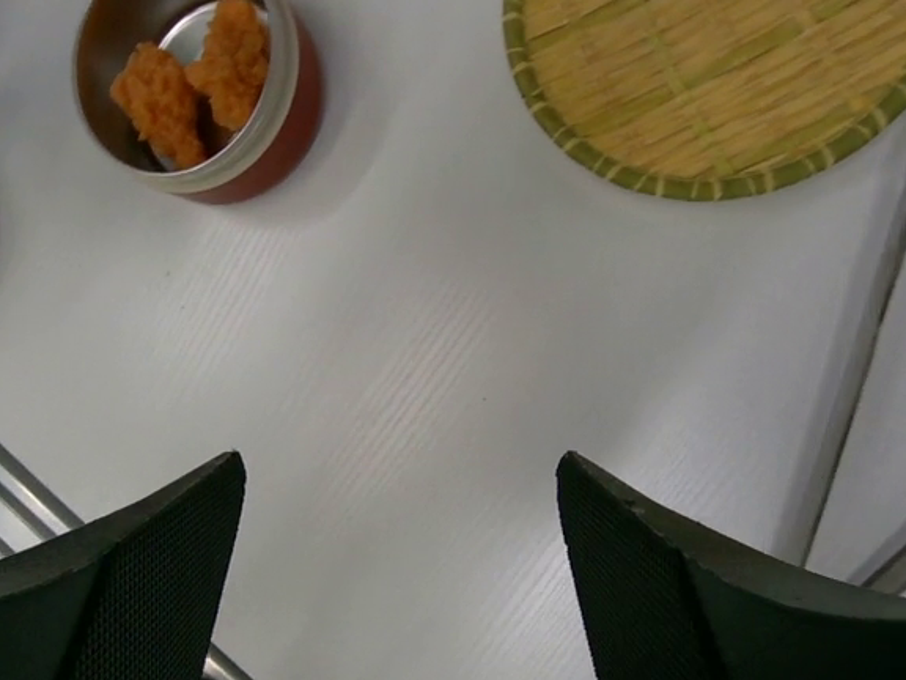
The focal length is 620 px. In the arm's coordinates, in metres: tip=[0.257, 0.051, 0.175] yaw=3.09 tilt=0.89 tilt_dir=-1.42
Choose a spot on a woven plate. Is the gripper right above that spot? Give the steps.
Woven plate: at (680, 98)
Going straight down, the gripper lands at: (477, 421)
Offset right in the image ≈ 0.091 m
Offset up in the image ≈ 0.145 m
Image right, in the arm's axes = (cos(yaw), sin(yaw)) = (cos(3.09), sin(3.09)) = (-0.999, 0.052)
Image up, in the arm's axes = (-sin(yaw), cos(yaw)) = (-0.052, -0.999)
Move = offset right * image right + offset up * image up = 0.091 * (-0.999, 0.052) + 0.145 * (-0.052, -0.999) = (-0.098, -0.140) m
Target = tip + move = (0.257, 0.051) + (-0.098, -0.140) = (0.159, -0.089) m
Distance to move = sqrt((-0.098)^2 + (-0.140)^2) = 0.171 m
Lined up (within 0.02 m)? 0.171 >= 0.02, so no
